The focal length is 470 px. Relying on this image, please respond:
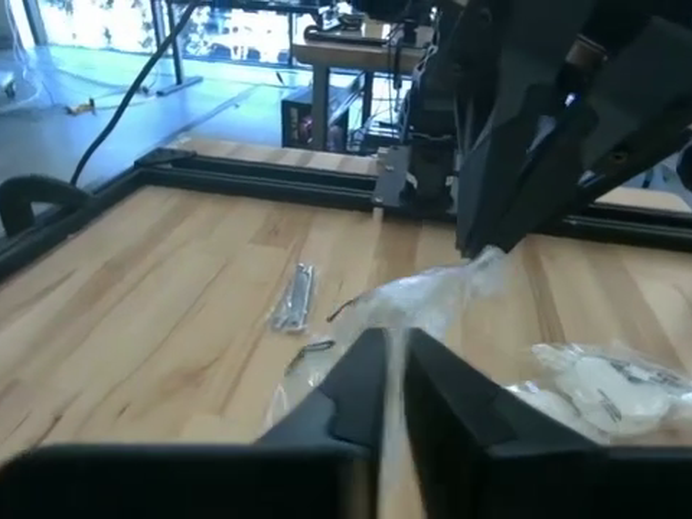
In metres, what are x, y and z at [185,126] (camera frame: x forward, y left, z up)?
(3.456, 1.178, 0.979)

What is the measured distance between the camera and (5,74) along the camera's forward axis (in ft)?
12.707

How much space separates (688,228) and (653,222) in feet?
0.123

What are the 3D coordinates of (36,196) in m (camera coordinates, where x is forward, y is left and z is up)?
(0.504, 0.331, 0.067)

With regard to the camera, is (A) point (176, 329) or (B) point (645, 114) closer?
(B) point (645, 114)

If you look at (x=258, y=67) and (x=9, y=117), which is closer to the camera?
(x=9, y=117)

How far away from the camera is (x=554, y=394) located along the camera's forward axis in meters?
0.313

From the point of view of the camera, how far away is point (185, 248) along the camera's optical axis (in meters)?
0.482

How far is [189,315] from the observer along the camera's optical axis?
1.286 feet

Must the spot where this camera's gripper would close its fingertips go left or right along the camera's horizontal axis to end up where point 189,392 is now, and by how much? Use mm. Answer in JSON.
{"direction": "left", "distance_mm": 120}

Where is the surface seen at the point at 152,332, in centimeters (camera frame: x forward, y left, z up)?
(37.3, 15.4, -5.8)

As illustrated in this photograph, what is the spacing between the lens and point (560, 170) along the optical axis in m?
0.123

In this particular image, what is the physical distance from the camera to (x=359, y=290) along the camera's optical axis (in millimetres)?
431

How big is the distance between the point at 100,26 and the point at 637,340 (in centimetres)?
538.9

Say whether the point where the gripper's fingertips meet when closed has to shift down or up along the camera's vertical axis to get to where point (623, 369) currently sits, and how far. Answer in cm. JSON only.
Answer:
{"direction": "down", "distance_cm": 5.4}

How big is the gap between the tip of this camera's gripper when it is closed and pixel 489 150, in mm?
56

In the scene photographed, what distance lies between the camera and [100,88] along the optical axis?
4053 millimetres

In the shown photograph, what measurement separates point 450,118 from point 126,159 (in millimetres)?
2871

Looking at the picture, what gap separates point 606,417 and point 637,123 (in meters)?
0.224

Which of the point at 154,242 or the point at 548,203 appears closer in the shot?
the point at 548,203

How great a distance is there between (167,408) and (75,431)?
5.5cm

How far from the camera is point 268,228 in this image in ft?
1.723

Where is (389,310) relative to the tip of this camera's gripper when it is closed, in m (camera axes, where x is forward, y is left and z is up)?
(0.020, 0.000, 0.006)

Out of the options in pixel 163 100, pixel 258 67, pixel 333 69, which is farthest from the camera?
pixel 258 67

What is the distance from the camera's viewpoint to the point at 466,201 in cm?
12.9

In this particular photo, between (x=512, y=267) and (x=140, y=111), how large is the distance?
391.4 centimetres

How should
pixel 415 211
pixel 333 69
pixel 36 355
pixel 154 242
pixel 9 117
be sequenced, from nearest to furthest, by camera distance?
pixel 36 355, pixel 154 242, pixel 415 211, pixel 333 69, pixel 9 117
